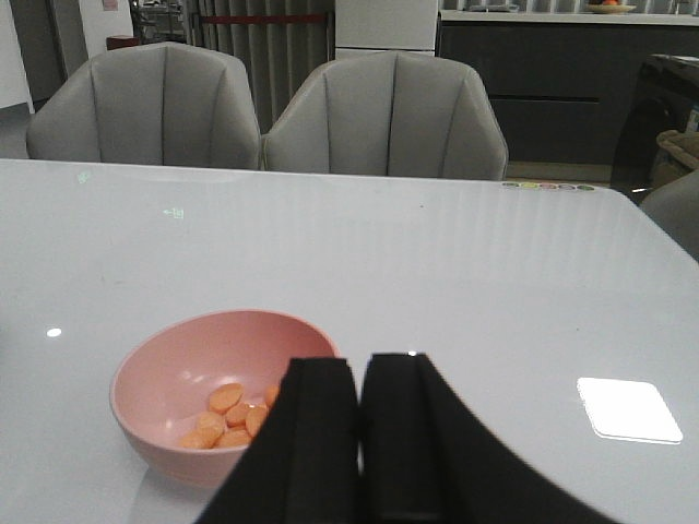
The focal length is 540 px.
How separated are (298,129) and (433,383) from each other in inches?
40.87

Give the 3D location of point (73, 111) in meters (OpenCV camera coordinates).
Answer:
(-0.568, -0.287, 1.132)

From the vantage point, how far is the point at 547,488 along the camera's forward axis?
7.1 centimetres

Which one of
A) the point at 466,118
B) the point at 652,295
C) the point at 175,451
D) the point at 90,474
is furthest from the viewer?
the point at 466,118

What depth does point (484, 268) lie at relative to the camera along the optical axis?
0.58 metres

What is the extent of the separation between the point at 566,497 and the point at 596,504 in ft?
0.96

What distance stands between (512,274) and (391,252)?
0.13 m

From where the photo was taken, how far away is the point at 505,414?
0.38 meters

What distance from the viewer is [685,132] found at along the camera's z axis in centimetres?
156.9

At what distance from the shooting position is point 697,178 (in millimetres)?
723

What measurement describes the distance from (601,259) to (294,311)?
0.35 metres

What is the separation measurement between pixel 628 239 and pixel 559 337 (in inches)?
10.40

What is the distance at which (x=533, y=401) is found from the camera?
15.39 inches

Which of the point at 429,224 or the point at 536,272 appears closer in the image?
the point at 536,272

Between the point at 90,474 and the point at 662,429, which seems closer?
the point at 90,474

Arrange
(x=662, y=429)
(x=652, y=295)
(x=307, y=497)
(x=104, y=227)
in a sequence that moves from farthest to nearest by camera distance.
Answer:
(x=104, y=227) → (x=652, y=295) → (x=662, y=429) → (x=307, y=497)

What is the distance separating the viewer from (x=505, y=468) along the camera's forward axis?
0.245ft

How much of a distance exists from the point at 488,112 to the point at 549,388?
734mm

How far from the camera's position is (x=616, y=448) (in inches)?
13.83

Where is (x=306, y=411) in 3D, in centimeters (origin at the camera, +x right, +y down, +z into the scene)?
(-0.7, 2.8, 9.3)

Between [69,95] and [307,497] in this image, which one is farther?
[69,95]

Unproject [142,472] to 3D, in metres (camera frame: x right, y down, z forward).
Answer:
(-0.123, 0.135, 0.328)

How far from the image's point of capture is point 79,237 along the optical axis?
0.64m
